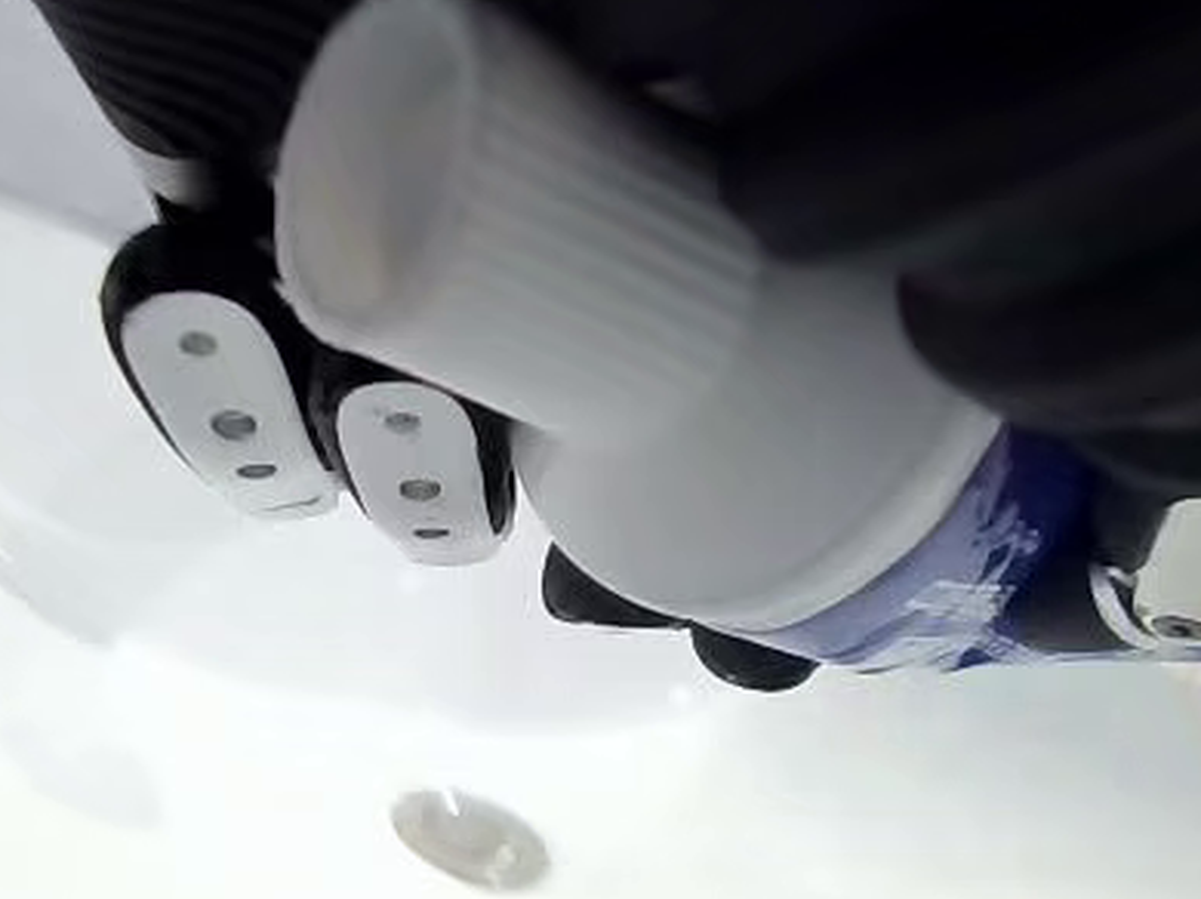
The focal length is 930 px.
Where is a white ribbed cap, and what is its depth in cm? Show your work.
Pixel: (491, 235)
Edges: (301, 102), (713, 377)
Size in pixels = √((713 − 301)² + (377 − 102)²) = 495 px
True size ≈ 3.4 cm
Depth = focal length × true size ÷ size in pixels = 930 × 3.4 ÷ 495 = 6.4 cm
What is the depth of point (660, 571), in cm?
8.7
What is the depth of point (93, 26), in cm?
6.1
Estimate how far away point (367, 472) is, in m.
0.102
